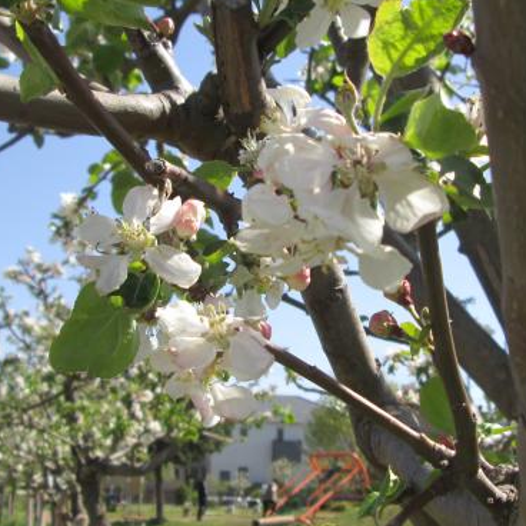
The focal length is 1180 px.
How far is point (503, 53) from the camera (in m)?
0.453
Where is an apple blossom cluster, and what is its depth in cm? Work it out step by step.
Pixel: (333, 197)
Endpoints: (249, 189), (446, 209)
Apparent size = sqrt((446 - 249)^2 + (209 - 189)^2) = 198 px
Actual size ≈ 8.0 cm
Depth = focal length * actual size / apparent size = 1180 * 8.0 / 198 = 47.7 cm
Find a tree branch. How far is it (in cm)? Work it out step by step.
Pixel: (449, 356)
Endpoints: (426, 225), (472, 476)
Apparent size = sqrt((472 - 426)^2 + (476 - 225)^2) = 255 px
Actual size ≈ 10.8 cm
Depth = focal length * actual size / apparent size = 1180 * 10.8 / 255 = 50.0 cm
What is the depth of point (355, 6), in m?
0.516
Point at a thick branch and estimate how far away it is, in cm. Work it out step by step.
Pixel: (122, 135)
Endpoints: (25, 29), (230, 229)
Apparent size = sqrt((230 - 25)^2 + (229 - 29)^2) = 286 px
Actual size ≈ 12.4 cm
Depth = focal length * actual size / apparent size = 1180 * 12.4 / 286 = 51.2 cm
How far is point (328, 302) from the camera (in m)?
0.582
